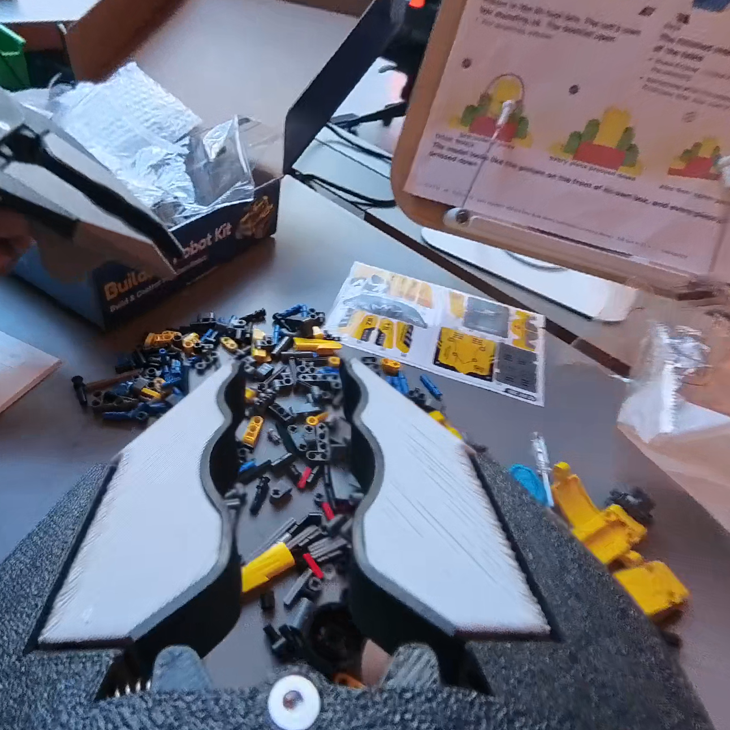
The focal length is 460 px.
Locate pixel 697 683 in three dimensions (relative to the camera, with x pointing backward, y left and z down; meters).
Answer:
(-0.256, -0.174, 0.171)

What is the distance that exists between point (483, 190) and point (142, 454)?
40.5 cm

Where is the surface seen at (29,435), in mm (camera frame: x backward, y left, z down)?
(-265, 220, 45)

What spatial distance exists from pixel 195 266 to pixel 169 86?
0.909ft

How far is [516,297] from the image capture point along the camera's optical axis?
49.8 cm

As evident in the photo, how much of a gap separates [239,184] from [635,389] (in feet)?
1.091

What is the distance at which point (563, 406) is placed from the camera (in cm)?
39.2

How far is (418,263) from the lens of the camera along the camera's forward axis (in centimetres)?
50.8

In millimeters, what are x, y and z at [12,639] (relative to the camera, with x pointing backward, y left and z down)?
(-51, 47, 37)

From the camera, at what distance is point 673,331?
33.5cm

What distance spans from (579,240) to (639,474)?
0.196 meters

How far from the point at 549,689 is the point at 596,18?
1.570 ft

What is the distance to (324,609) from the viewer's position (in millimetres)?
215

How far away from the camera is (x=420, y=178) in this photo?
43.4cm

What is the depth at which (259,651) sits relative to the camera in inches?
8.33

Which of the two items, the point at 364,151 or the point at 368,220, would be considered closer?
the point at 368,220

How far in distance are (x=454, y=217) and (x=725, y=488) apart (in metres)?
0.277

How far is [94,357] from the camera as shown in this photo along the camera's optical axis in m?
0.324

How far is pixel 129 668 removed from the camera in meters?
0.053
